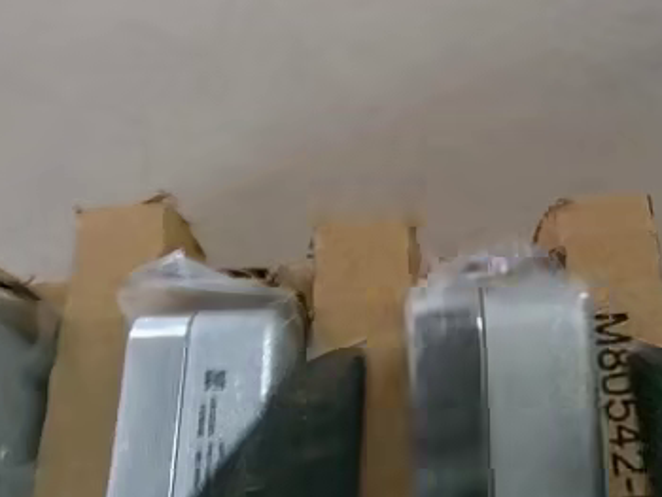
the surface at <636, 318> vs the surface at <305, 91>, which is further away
the surface at <305, 91>

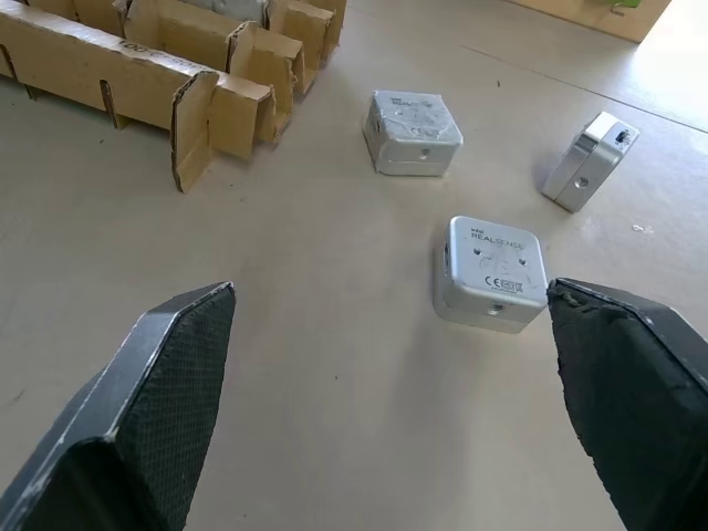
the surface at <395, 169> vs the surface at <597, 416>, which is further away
the surface at <395, 169>

